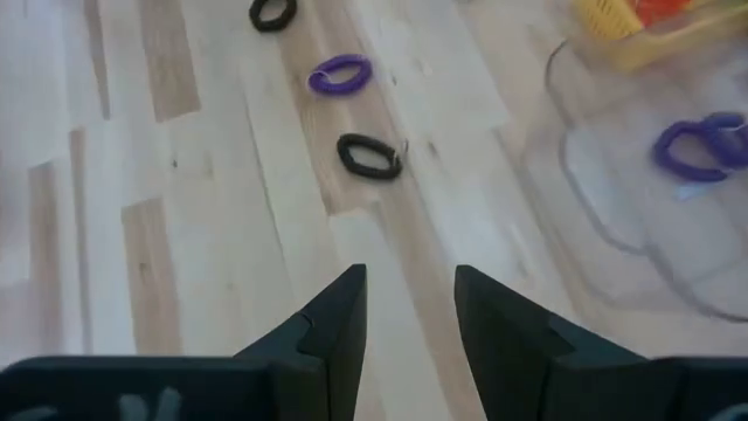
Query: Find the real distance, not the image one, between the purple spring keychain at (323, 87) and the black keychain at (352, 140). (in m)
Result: Close to 0.061 m.
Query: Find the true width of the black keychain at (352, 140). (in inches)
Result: Best guess: 1.3 in.
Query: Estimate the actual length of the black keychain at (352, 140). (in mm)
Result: 59 mm end to end.
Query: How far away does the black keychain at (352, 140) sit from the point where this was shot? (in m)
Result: 0.326 m.
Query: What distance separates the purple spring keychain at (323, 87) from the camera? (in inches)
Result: About 13.5 in from the camera.
